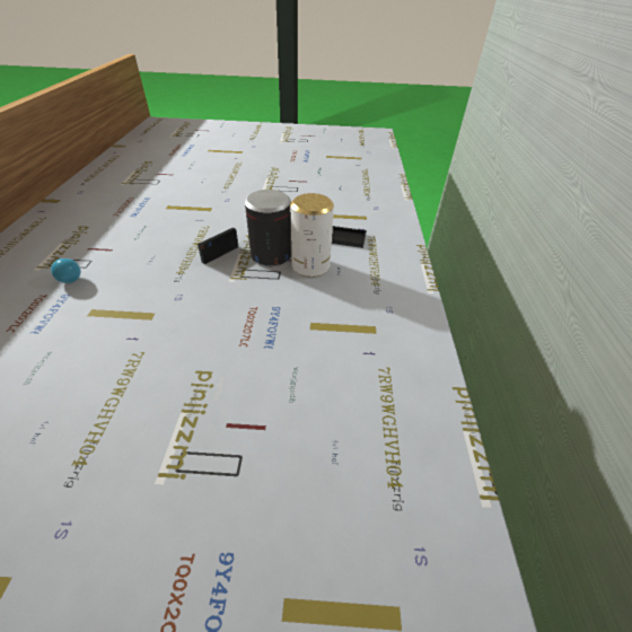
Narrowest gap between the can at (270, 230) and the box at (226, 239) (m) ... 0.03 metres
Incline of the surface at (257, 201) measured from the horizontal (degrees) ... 1 deg
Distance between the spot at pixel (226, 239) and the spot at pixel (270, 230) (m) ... 0.10 metres
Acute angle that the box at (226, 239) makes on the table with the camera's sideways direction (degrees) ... 49 deg
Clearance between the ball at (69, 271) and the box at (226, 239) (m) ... 0.19 metres
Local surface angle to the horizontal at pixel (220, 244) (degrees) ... 89 deg
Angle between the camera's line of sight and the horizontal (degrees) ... 44 deg
